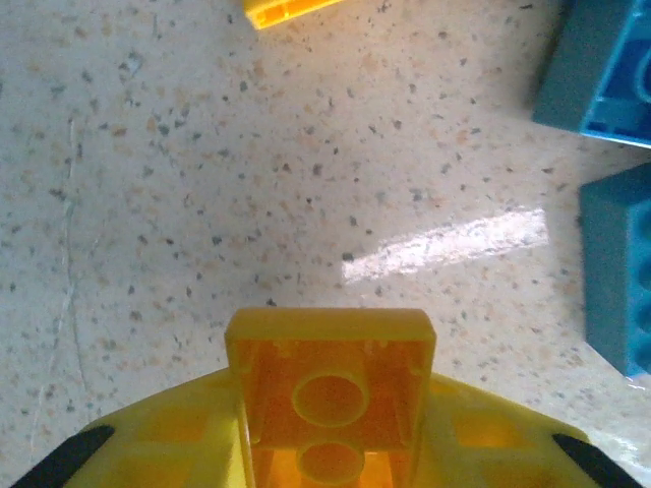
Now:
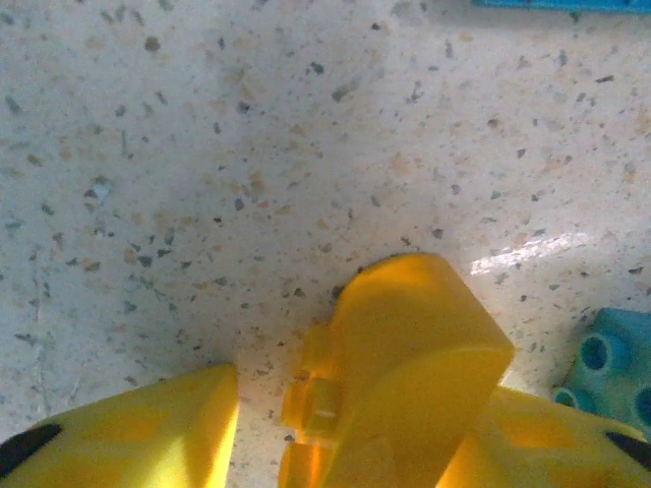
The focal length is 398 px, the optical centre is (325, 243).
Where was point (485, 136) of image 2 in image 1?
[436, 45]
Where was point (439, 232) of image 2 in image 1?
[399, 123]
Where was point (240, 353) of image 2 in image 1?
[235, 219]
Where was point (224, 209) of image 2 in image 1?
[231, 89]
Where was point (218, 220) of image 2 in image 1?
[225, 98]
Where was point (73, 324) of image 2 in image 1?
[99, 184]
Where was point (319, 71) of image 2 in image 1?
out of view
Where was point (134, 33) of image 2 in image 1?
out of view
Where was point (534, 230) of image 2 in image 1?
[472, 128]
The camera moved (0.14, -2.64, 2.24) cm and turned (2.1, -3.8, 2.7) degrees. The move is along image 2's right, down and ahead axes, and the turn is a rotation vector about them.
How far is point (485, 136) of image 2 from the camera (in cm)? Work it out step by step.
Match in image 1: (436, 45)
Lens distortion: small
Corrected for the turn = (436, 45) rotated by (-2.1, 3.8, -2.7) degrees = (454, 54)
Parallax in y = 54 - 136 = -82 px
Pixels from centre = 54 - 243 = -189 px
Depth = (focal length * move down - pixels from centre * move ahead) / parallax = (398 * (-2.64) - (-189) * 2.24) / (-82) = (-1050.72 - (-423.36)) / (-82) = -627.36 / (-82) = 7.7 cm
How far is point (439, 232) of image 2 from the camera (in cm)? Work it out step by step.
Match in image 1: (399, 123)
Lens distortion: small
Corrected for the turn = (399, 123) rotated by (-2.1, 3.8, -2.7) degrees = (420, 133)
Parallax in y = 133 - 232 = -99 px
Pixels from centre = 133 - 243 = -110 px
Depth = (focal length * move down - pixels from centre * move ahead) / parallax = (398 * (-2.64) - (-110) * 2.24) / (-99) = (-1050.72 - (-246.4)) / (-99) = -804.32 / (-99) = 8.1 cm
